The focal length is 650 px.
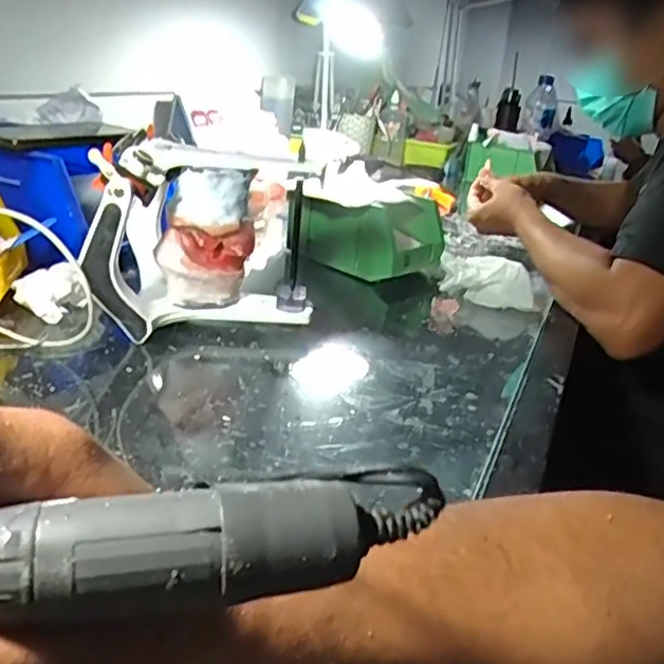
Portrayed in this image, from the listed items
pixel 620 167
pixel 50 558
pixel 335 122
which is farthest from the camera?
pixel 620 167

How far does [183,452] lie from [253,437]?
0.152 ft

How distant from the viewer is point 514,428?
46.8cm

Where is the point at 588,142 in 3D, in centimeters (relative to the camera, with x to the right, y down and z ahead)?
(65.6, -48.6, 166.3)

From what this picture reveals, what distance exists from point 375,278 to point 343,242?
0.260ft

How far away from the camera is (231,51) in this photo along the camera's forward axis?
4.509 ft

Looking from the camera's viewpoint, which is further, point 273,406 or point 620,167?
point 620,167

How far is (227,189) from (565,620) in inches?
15.46

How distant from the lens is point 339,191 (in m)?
1.215

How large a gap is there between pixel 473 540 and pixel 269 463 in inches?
6.76

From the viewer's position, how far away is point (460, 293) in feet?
2.328

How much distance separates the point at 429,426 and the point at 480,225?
524mm

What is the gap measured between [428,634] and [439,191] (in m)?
1.040

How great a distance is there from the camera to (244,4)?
1270 millimetres

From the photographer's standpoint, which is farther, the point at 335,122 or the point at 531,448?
the point at 335,122

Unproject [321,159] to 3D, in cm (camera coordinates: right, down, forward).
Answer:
(-2.0, -35.1, 132.0)

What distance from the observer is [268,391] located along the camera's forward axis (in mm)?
476

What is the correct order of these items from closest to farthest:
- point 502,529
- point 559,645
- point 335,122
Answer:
point 559,645
point 502,529
point 335,122

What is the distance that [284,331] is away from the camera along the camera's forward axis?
576 mm

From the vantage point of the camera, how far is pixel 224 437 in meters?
0.419

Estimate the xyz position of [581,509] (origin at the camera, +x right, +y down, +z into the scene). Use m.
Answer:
(0.109, 0.077, 0.284)

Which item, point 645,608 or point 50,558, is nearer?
point 50,558

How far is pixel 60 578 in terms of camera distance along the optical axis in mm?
137
